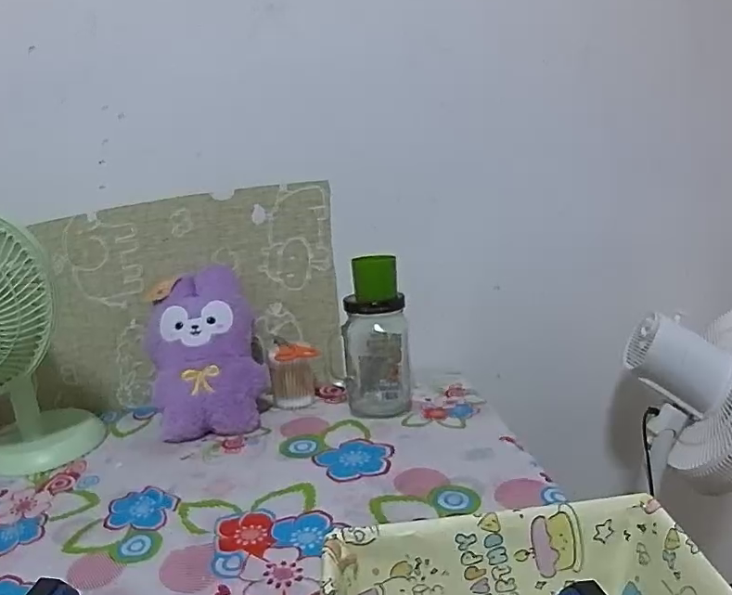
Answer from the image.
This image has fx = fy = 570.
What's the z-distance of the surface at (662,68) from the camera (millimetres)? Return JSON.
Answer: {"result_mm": 797}
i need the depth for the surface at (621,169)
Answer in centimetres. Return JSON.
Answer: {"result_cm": 81.7}
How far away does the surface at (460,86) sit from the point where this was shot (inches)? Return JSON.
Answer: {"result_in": 29.9}
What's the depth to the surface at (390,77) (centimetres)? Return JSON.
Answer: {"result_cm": 74.5}
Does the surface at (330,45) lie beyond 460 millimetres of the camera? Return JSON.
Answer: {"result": true}
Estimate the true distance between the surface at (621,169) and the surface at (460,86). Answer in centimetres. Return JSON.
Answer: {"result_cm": 27.9}
